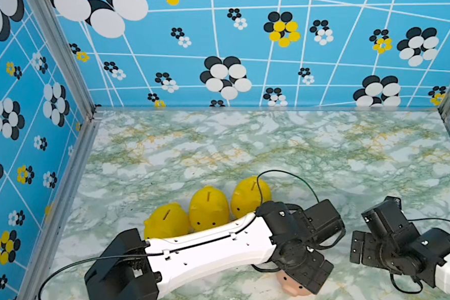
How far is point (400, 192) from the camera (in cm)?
103.0
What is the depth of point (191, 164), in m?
1.093
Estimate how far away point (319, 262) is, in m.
0.696
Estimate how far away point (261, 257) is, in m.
0.537
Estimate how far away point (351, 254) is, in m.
0.783
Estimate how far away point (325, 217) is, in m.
0.609
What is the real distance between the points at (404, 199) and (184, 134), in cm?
66.3
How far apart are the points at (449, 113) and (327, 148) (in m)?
0.461
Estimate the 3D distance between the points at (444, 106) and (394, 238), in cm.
76.9
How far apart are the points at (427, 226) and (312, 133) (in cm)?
41.2
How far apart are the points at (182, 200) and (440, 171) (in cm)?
73.7
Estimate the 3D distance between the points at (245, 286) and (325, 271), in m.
0.245
